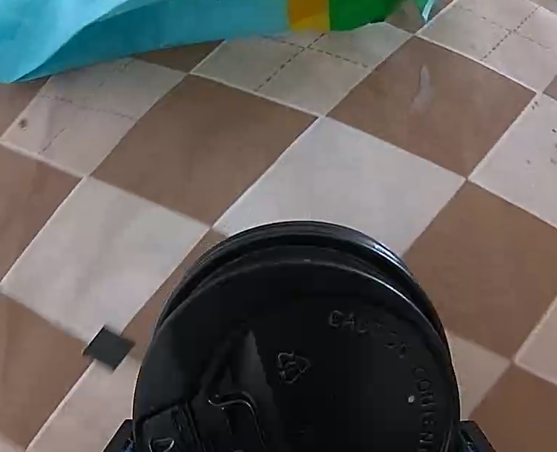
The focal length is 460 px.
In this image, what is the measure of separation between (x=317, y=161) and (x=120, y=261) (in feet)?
0.235

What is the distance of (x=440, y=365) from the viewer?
0.093m

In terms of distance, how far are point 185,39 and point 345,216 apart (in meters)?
0.092

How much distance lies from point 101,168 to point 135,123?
2.0 centimetres

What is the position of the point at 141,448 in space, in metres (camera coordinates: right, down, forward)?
(-0.033, 0.051, 0.094)

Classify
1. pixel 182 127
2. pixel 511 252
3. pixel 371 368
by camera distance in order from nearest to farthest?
pixel 371 368
pixel 511 252
pixel 182 127

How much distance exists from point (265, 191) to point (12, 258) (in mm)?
94

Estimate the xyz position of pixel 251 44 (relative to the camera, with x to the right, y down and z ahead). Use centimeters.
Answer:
(-1.1, -6.9, 16.5)

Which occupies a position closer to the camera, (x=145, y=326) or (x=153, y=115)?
(x=145, y=326)

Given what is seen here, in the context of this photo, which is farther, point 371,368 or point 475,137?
point 475,137

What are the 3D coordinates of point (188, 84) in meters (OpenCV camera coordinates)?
(-0.033, -0.052, 0.161)

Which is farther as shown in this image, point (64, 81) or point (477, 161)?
point (64, 81)

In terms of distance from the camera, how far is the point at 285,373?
0.094m

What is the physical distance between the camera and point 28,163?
15.7cm

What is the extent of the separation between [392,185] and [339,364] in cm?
7.0

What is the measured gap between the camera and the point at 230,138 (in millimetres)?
154

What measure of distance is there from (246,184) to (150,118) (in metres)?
0.045

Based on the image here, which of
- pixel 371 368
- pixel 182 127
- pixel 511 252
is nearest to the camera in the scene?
pixel 371 368

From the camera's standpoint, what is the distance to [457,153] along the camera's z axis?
0.146m

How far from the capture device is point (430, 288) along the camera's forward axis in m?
0.133

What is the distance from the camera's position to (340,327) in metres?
0.095

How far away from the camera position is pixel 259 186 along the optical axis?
148 millimetres

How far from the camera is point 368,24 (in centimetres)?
16.5
